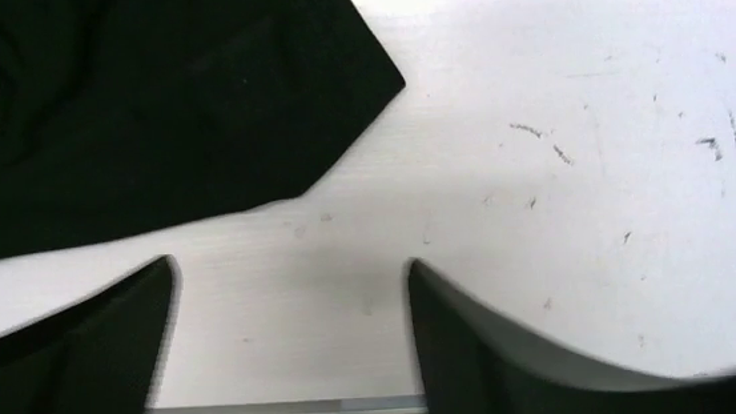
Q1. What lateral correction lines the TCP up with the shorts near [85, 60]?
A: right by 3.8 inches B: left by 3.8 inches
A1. B: left by 3.8 inches

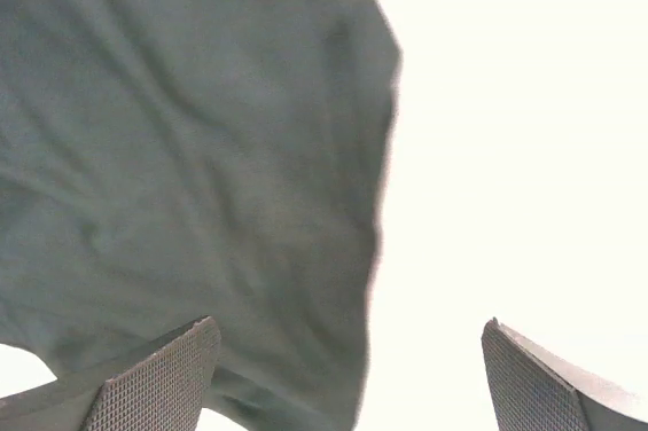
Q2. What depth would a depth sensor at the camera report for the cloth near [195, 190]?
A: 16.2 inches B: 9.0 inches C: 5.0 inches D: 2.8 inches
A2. B: 9.0 inches

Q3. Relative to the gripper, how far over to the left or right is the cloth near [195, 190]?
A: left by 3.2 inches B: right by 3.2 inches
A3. A: left by 3.2 inches

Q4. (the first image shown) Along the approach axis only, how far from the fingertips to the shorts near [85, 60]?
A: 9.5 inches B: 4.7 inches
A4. B: 4.7 inches

